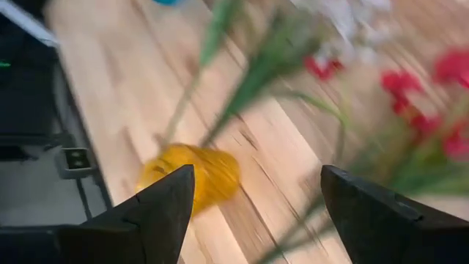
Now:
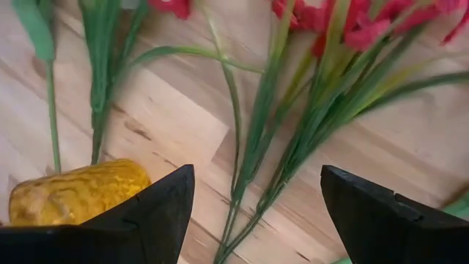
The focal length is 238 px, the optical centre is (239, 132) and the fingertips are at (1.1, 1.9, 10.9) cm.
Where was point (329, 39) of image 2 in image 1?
[429, 142]
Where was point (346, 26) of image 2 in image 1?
[447, 139]
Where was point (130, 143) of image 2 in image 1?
[237, 144]
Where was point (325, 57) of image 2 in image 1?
[419, 150]
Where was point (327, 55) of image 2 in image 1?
[424, 150]
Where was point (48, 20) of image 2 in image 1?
[219, 42]
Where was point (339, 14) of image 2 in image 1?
[444, 130]
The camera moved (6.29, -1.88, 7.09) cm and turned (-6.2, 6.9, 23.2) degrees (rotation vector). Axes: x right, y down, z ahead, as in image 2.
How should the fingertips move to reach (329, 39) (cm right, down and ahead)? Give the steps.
In image 1: (429, 142)
Lens distortion: small
With the camera's turn undone = (429, 142) rotated by (6.2, -6.9, -23.2) degrees = (374, 52)
Shift in x = 374 - 329 = 45 px
Pixels from centre = 374 - 239 = 135 px
Depth = (focal length * move right - pixels from centre * move ahead) / shift = (238 * 6.29 - 135 * 7.09) / 45 = (1497.02 - 957.15) / 45 = 539.87 / 45 = 12.0 cm
Right of the camera = (x - centre x) * depth / focal length = (329 - 239) * 12.0 / 238 = 4.5 cm
Down from the camera = (y - centre y) * depth / focal length = (39 - 132) * 12.0 / 238 = -4.7 cm
Offset = (right, down, depth) - fingertips = (4.5, -4.7, 12.0) - (1.1, 1.9, 10.9) = (3.4, -6.6, 1.1) cm
Between the fingers? no
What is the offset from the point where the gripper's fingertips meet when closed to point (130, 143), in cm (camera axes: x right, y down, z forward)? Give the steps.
In image 1: (237, 144)
Lens distortion: small
With the camera's turn undone = (237, 144) rotated by (6.2, -6.9, -23.2) degrees = (209, 124)
Shift in x = 209 - 130 = 79 px
Pixels from centre = 209 - 239 = -30 px
Depth = (focal length * move right - pixels from centre * move ahead) / shift = (238 * 6.29 - (-30) * 7.09) / 79 = (1497.02 - (-212.7)) / 79 = 1709.72 / 79 = 21.6 cm
Right of the camera = (x - centre x) * depth / focal length = (130 - 239) * 21.6 / 238 = -9.9 cm
Down from the camera = (y - centre y) * depth / focal length = (143 - 132) * 21.6 / 238 = 1.0 cm
Offset = (right, down, depth) - fingertips = (-9.9, 1.0, 21.6) - (1.1, 1.9, 10.9) = (-11.0, -0.9, 10.7) cm
Between the fingers? no
